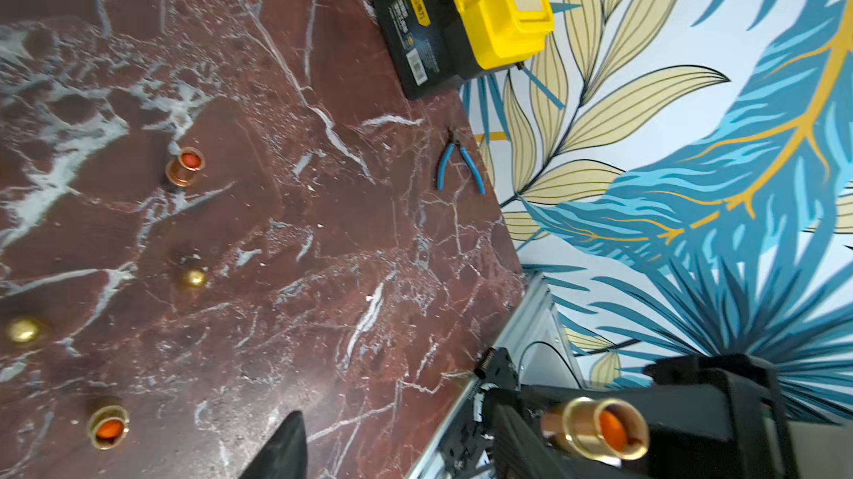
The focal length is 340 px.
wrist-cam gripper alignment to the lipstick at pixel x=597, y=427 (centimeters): right 6.5; down 1.6
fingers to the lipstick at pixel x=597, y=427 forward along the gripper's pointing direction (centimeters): 0.9
